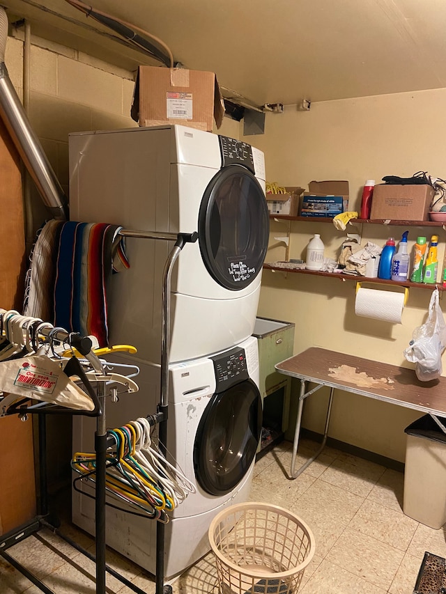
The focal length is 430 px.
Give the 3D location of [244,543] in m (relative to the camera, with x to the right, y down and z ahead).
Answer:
(0.10, 1.11, 1.95)

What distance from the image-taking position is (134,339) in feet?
5.82

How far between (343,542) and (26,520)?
5.04 feet

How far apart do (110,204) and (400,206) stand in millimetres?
1525

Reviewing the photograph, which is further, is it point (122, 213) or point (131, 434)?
point (122, 213)

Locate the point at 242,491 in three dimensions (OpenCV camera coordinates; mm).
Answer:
(97, 950, 2115)

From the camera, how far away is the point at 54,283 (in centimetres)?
182

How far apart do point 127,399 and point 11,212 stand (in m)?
0.93

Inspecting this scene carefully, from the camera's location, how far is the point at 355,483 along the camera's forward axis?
8.50 ft

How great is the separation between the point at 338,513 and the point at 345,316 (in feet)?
3.84

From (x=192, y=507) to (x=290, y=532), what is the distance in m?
0.73

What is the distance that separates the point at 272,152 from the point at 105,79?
49.1 inches

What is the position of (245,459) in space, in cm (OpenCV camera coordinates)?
(11, 77, 206)

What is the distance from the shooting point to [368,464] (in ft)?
9.21

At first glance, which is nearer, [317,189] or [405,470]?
[405,470]

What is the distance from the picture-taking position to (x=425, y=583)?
1873mm

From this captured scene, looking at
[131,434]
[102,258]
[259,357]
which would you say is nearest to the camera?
[131,434]

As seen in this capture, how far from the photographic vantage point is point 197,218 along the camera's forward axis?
5.29 feet

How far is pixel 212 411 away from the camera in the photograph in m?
1.80

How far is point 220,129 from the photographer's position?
305 cm

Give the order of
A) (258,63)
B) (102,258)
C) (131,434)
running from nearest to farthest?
(131,434) < (102,258) < (258,63)

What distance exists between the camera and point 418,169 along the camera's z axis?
2.49 m

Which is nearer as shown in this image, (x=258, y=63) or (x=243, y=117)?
(x=258, y=63)
